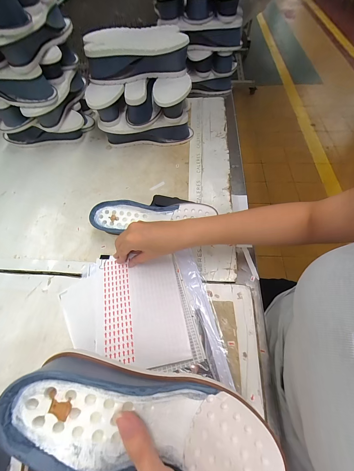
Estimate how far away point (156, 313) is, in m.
0.386
